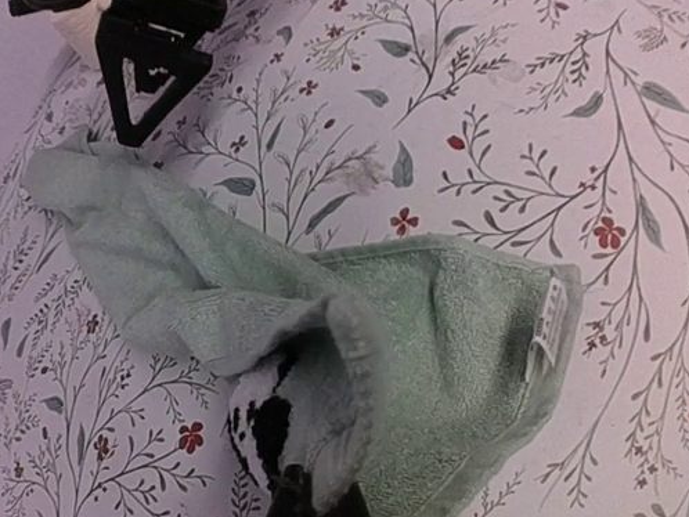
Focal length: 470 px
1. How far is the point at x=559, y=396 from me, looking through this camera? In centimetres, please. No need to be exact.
about 18 centimetres
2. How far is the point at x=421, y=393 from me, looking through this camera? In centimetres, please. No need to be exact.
about 20 centimetres
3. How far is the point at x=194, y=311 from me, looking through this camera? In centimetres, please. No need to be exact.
about 24 centimetres
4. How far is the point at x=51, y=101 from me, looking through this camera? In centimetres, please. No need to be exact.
about 50 centimetres
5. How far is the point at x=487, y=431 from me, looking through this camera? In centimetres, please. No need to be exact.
about 18 centimetres
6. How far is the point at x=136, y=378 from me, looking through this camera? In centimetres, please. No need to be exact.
about 27 centimetres
